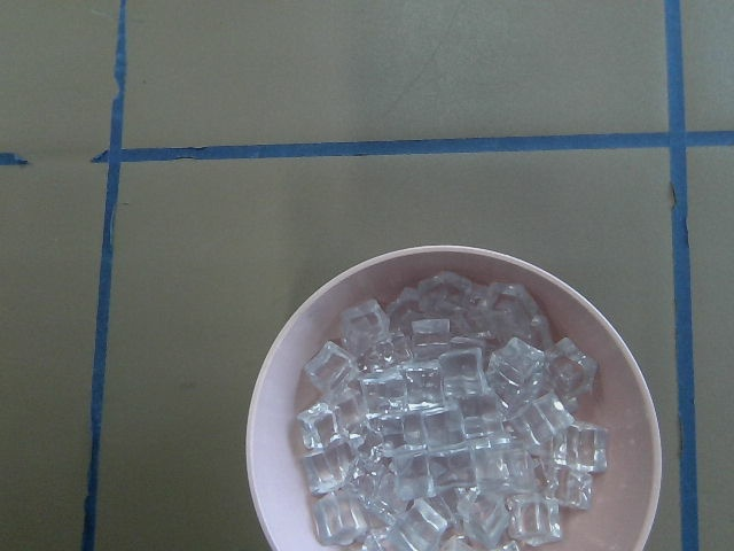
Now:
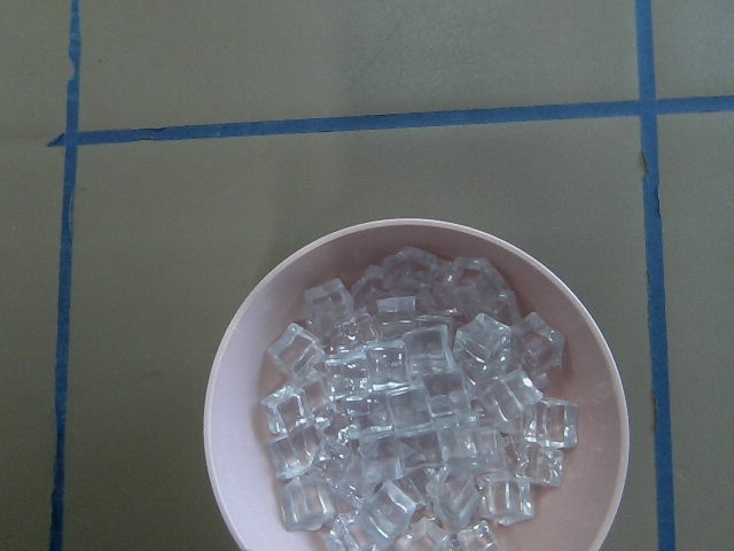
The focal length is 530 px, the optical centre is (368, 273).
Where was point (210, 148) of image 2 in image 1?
[249, 168]
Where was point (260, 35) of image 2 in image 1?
[300, 60]
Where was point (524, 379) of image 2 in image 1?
[556, 403]
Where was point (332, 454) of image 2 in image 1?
[365, 470]
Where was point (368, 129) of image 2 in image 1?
[403, 153]
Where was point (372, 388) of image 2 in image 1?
[407, 407]
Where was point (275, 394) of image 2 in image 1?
[310, 410]
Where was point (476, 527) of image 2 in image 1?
[506, 547]
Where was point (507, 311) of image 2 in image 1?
[540, 336]
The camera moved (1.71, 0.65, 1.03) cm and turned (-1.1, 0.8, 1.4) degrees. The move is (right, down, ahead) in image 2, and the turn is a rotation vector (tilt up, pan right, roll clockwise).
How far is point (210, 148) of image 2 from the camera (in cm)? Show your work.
Match in image 1: (249, 168)
Lens distortion: small
Corrected for the turn = (249, 168) rotated by (1.1, -0.8, -1.4) degrees = (238, 160)
Parallax in x = 238 - 210 = 28 px
Pixels from centre = 238 - 368 = -130 px
Depth = (focal length * move right - pixels from centre * move ahead) / parallax = (530 * 1.71 - (-130) * 1.03) / 28 = (906.3 - (-133.9)) / 28 = 1040.2 / 28 = 37.1 cm
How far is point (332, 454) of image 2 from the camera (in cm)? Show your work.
Match in image 1: (365, 470)
Lens distortion: small
Corrected for the turn = (365, 470) rotated by (1.1, -0.8, -1.4) degrees = (362, 459)
Parallax in x = 362 - 332 = 30 px
Pixels from centre = 362 - 368 = -6 px
Depth = (focal length * move right - pixels from centre * move ahead) / parallax = (530 * 1.71 - (-6) * 1.03) / 30 = (906.3 - (-6.18)) / 30 = 912.48 / 30 = 30.4 cm
